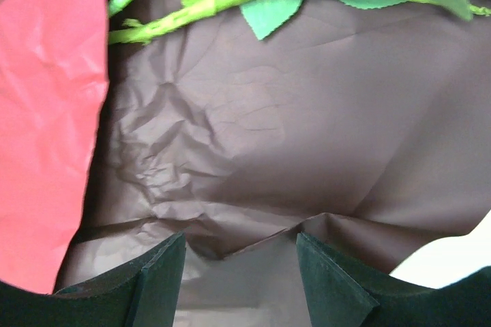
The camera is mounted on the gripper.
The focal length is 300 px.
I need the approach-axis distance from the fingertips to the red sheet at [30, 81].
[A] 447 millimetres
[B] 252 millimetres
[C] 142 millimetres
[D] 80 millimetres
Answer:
[D] 80 millimetres
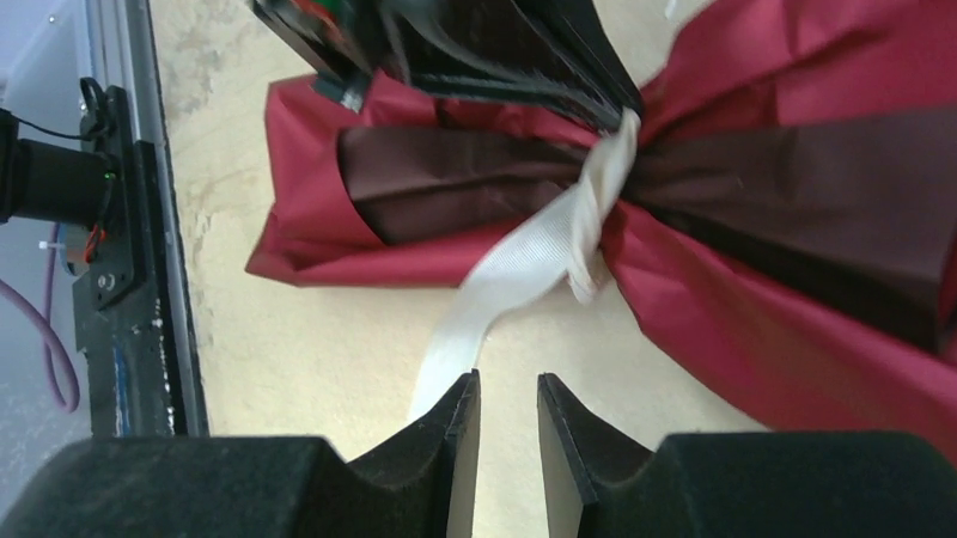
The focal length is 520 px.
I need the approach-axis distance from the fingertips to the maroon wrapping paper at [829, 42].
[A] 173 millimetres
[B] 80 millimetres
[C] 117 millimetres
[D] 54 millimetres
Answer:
[D] 54 millimetres
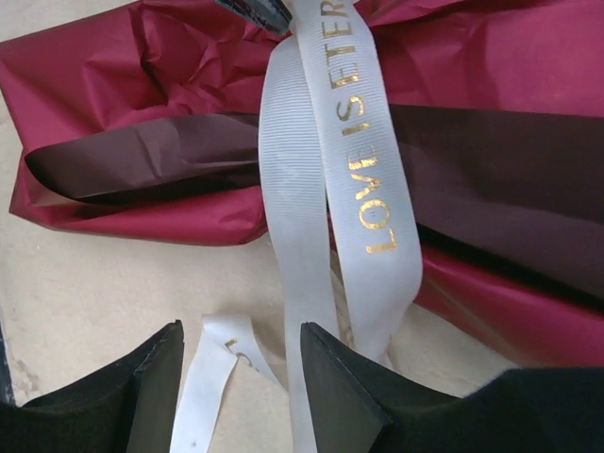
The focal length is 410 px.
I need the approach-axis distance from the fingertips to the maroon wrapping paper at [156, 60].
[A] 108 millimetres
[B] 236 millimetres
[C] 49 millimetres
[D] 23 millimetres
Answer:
[A] 108 millimetres
